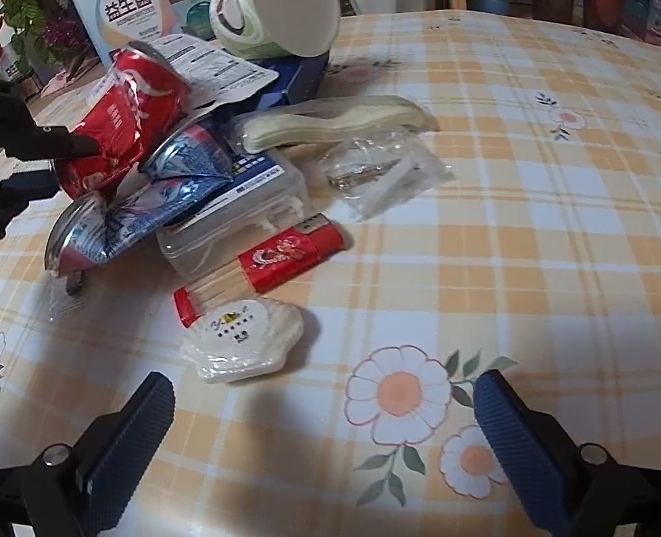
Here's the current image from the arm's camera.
Prompt: What's the distance from my viewpoint to the spot at pixel (76, 157)? Tell me briefly.
Response: 17.8 cm.

Prompt: Report the depth value at the spot at pixel (423, 6). Tell me briefly.
Response: Approximately 45.0 cm.

Prompt: How far is the spot at pixel (180, 289) from me, looking through this camera? Tell me briefly.
Response: Roughly 17.3 cm.

Prompt: Need to know the nearer one: the spot at pixel (457, 156) or the spot at pixel (206, 288). Tell me briefly.
Response: Should be the spot at pixel (206, 288).

Prompt: From the camera, how far is the spot at pixel (365, 163)? Tell me briefly.
Response: Maybe 20.0 cm.

Prompt: How far is it from the spot at pixel (76, 157) over to the spot at pixel (180, 289)? Answer in a sentence.
Response: That's roughly 10.5 cm.

